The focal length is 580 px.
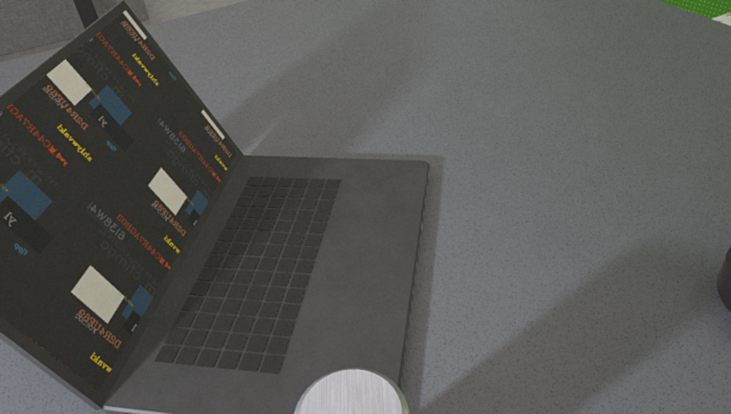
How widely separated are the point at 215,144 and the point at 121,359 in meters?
0.28

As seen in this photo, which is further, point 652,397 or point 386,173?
point 386,173

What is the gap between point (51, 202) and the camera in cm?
47.8

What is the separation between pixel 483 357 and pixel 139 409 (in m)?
0.28

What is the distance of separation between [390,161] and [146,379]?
36.1 cm

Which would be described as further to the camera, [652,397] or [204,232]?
[204,232]

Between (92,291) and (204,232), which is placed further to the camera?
(204,232)

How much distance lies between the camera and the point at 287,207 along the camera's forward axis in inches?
25.29

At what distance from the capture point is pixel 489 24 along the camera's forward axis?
100.8cm

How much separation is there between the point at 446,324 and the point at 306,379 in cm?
13.3

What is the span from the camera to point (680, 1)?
230.9 cm

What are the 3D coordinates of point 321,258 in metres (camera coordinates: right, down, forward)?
(-0.044, 0.051, 0.578)

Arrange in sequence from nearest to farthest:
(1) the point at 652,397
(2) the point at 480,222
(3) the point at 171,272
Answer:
(1) the point at 652,397
(3) the point at 171,272
(2) the point at 480,222

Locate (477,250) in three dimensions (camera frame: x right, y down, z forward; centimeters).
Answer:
(11.3, 4.4, 58.5)

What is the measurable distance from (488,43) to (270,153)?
0.43 meters

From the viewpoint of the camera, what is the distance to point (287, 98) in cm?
86.1

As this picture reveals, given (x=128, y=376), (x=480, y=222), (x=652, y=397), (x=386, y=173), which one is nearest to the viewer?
(x=652, y=397)

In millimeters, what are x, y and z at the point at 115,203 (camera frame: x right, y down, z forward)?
(-232, -3, 536)

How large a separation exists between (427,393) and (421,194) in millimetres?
242

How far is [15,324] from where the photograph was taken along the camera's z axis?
1.392 feet

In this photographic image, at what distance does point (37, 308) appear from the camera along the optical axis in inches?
17.43

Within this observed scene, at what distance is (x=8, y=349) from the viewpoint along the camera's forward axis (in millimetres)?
535

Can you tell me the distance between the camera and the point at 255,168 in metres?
0.71
